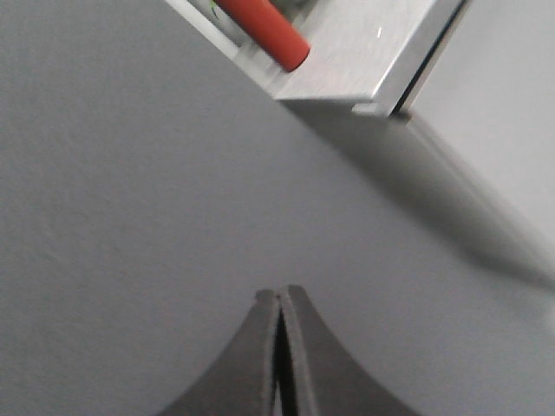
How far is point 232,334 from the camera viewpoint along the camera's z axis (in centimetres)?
25.9

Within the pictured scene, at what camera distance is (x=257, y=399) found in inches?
2.57

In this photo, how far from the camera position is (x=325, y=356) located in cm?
7.8

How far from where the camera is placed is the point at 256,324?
0.091 meters

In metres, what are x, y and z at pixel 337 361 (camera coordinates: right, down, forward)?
(0.010, 0.029, 0.077)

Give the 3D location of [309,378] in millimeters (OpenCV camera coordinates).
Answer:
(5, 30, 71)

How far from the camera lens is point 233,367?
0.248 ft

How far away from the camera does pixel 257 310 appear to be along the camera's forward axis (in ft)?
0.324

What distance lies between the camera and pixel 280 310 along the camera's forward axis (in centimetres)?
9.7

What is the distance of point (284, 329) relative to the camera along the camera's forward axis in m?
0.093

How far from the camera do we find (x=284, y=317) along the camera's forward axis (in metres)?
0.094

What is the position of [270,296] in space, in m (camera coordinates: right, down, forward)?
(-0.003, 0.025, 0.107)
